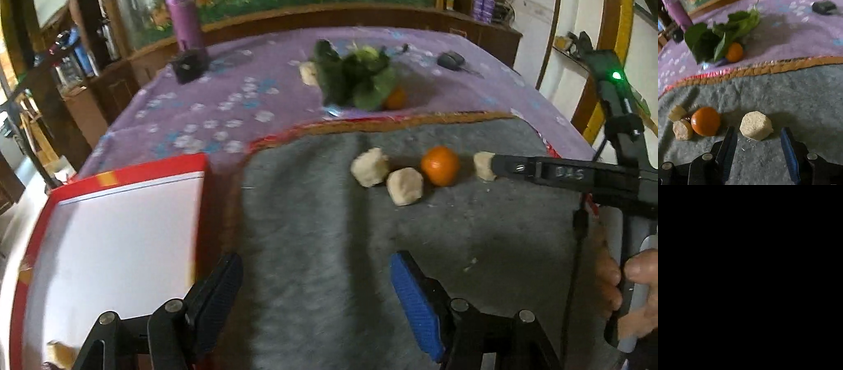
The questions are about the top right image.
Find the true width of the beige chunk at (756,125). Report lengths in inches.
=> It's about 1.4 inches across.
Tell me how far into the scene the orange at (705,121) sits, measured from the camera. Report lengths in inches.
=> Around 5.6 inches.
